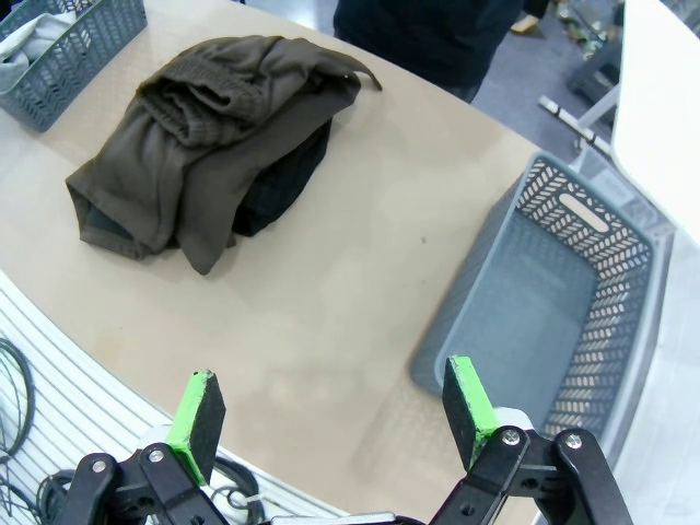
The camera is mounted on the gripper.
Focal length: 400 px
**Along the camera's depth axis, how much farther is the surface at (393, 248) than the surface at (197, 231), in m? Digits only.**
0.103

**Distance of the surface at (53, 415) from the lens, in m? Digits only.**
0.503

**is the surface at (593, 85) nearer to camera compared to the surface at (148, 67)
(Y/N)**
N

